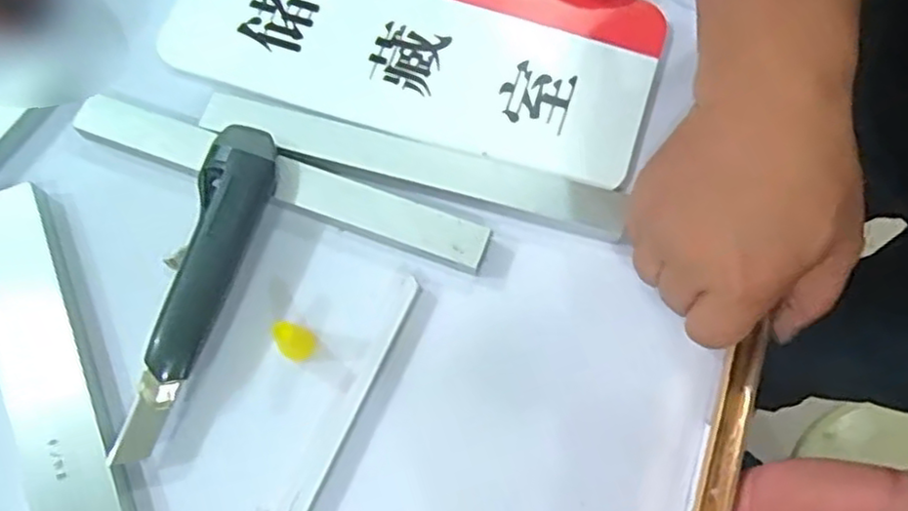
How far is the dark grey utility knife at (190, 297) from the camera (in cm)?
35.8
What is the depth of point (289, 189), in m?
0.377
